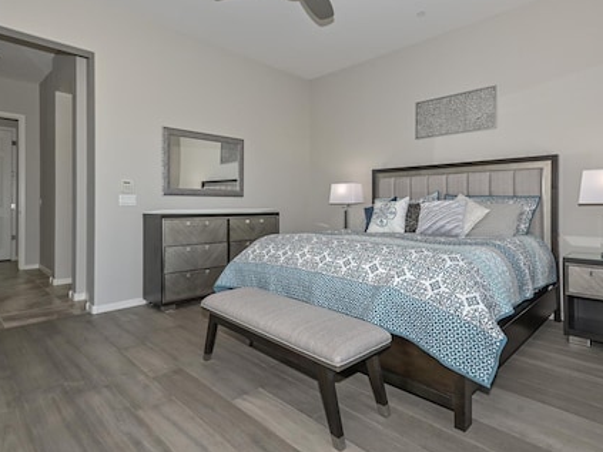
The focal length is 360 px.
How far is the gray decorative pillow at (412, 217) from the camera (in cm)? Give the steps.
Opposite edges: (415, 202), (409, 233)
Actual size ≈ 31.5 cm
Size in the image = sqrt((415 - 409)^2 + (233 - 202)^2) = 32 px
Depth = focal length * actual size / size in the image = 360 * 31.5 / 32 = 354.4 cm
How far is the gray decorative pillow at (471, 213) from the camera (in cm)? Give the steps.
Opposite edges: (463, 195), (463, 236)
Actual size ≈ 37.2 cm
Size in the image = 236 - 195 = 41 px
Depth = focal length * actual size / size in the image = 360 * 37.2 / 41 = 326.6 cm
